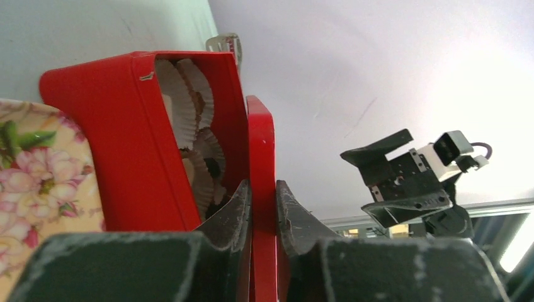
> Should the robot move its gripper left or right to line up with the floral tray at (50, 206)?
[A] left
[B] right
[A] left
> Which sideways direction is away from the red box at (104, 90) for the gripper, left or right?
[A] right
[B] left
[A] right
> Is the red box at (104, 90) down or up from the floral tray at (50, 206), going by the image?
[A] down
[B] up
[B] up
